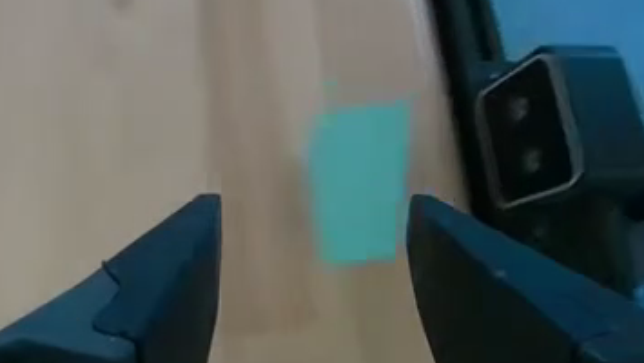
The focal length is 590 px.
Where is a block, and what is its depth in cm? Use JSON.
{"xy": [360, 180], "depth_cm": 24.2}
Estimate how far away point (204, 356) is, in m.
0.094
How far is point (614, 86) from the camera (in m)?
0.199
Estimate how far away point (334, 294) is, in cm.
22.4
